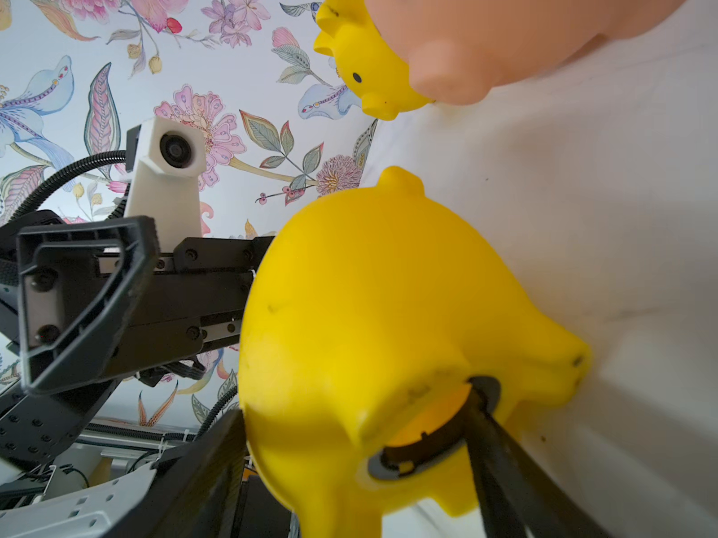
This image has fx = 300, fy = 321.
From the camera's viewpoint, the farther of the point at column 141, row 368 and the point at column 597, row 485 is the point at column 141, row 368.
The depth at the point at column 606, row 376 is 9 cm.
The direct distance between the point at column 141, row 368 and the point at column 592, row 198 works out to 19 cm.
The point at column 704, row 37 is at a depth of 8 cm.
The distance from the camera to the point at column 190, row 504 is 7 cm.
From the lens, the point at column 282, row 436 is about 8 cm away.
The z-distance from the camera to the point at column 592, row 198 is 10 cm.
